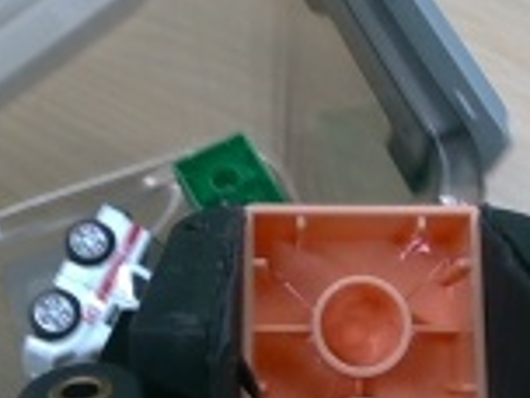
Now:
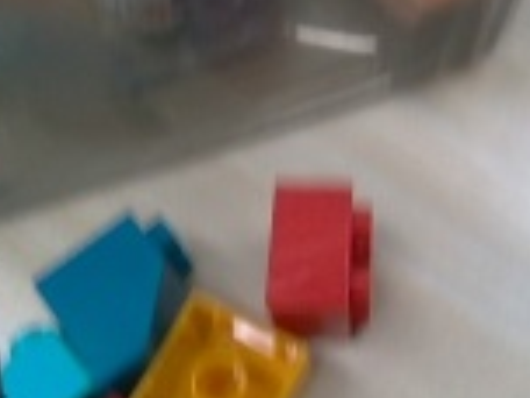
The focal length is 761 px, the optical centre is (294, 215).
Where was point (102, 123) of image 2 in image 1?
out of view
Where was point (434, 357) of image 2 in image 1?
out of view
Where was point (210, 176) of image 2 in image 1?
out of view
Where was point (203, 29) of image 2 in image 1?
out of view
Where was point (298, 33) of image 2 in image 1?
out of view
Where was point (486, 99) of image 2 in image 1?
out of view
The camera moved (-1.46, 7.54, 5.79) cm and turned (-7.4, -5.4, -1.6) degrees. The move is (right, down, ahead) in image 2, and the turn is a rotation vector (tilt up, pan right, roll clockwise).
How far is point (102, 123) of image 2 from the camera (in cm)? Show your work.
Match in image 1: out of view, so can't triangulate
Depth ≈ 18.5 cm
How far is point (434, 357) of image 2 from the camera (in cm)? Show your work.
Match in image 1: out of view, so can't triangulate
Depth ≈ 19.6 cm
